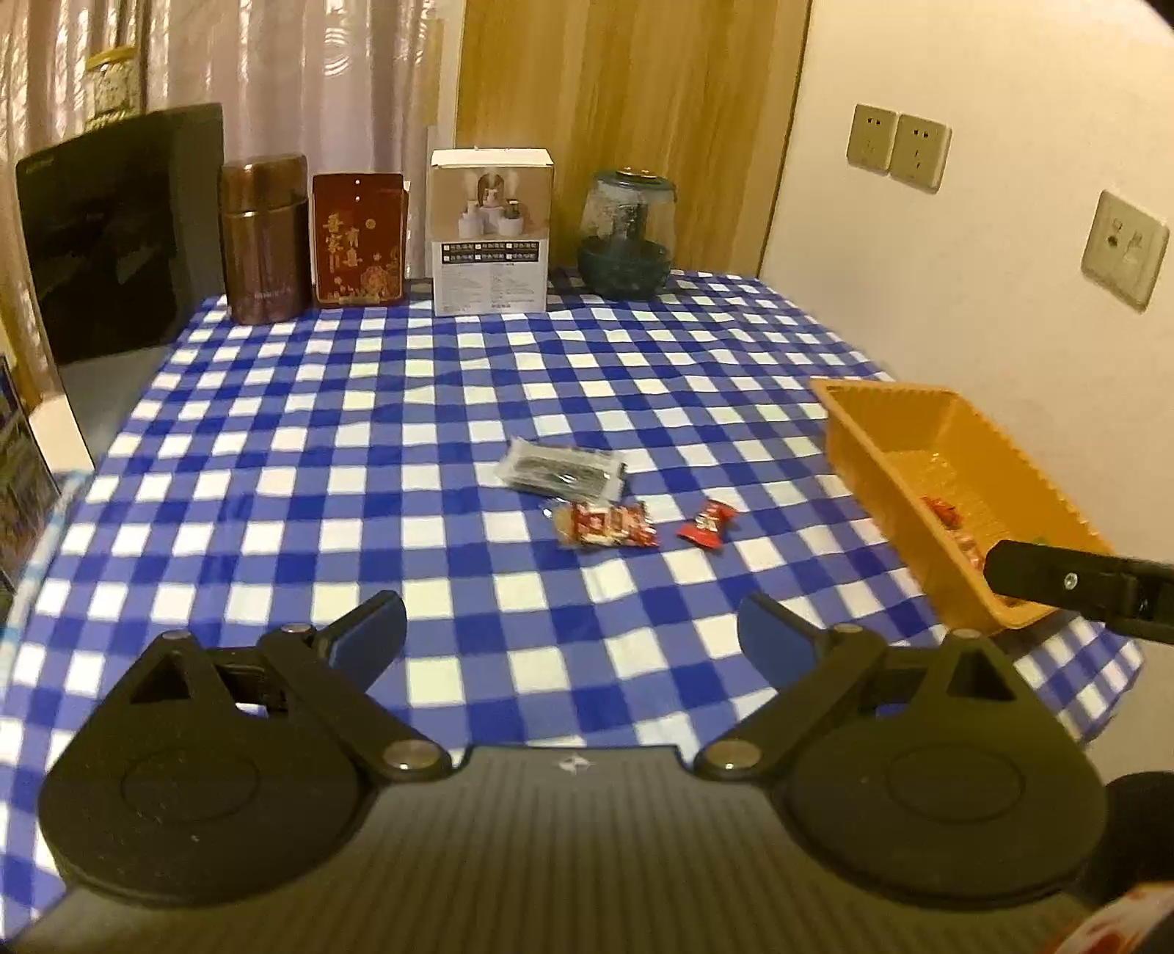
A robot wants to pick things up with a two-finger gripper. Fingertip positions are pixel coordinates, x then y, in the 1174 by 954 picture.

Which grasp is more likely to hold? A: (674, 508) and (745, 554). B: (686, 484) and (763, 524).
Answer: A

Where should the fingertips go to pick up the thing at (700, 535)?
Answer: [[666, 508], [748, 550]]

